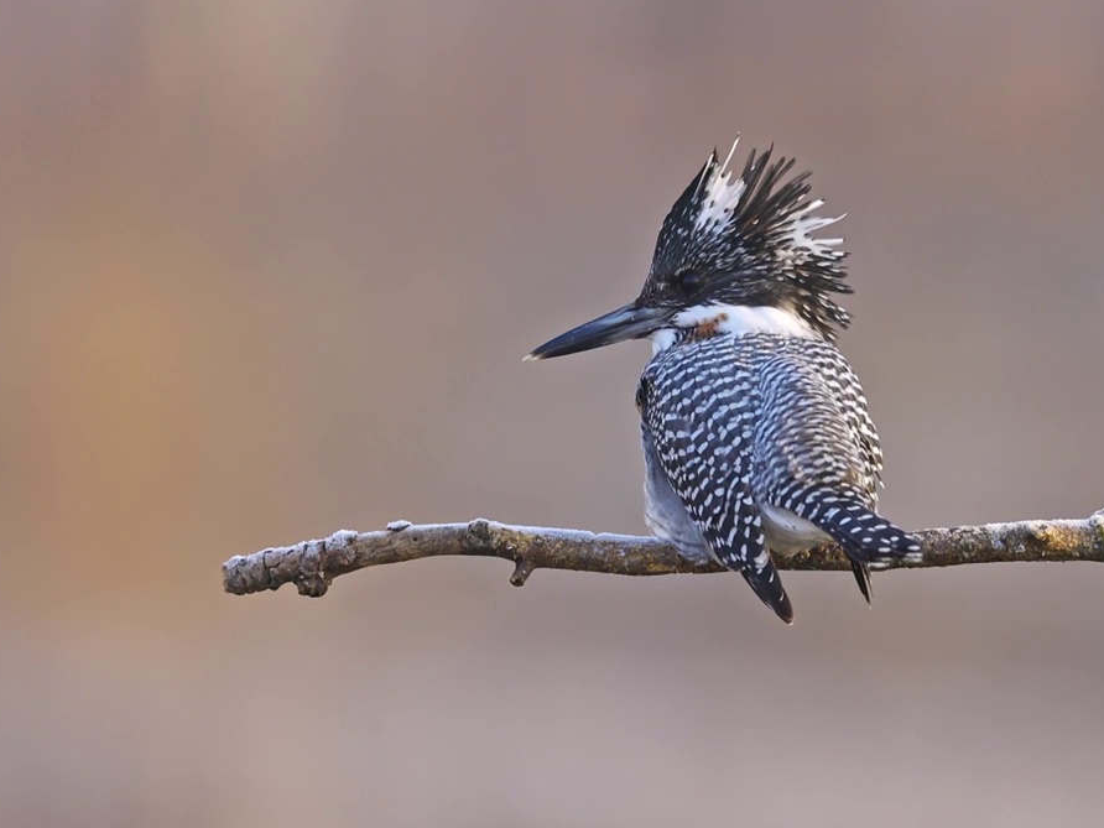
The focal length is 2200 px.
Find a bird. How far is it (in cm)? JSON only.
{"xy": [750, 381], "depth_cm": 126.2}
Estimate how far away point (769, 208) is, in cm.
139.8
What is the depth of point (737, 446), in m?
1.219
